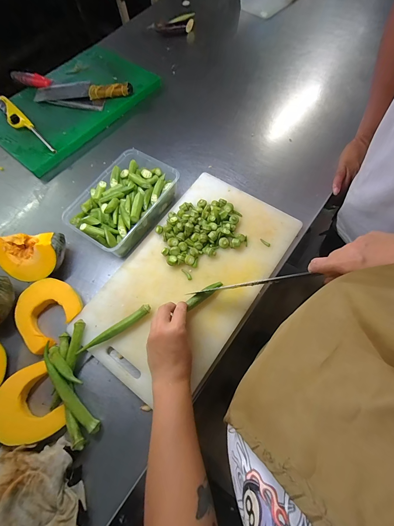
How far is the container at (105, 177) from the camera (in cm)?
53.6
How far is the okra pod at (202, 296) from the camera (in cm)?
46.1
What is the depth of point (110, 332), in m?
0.431
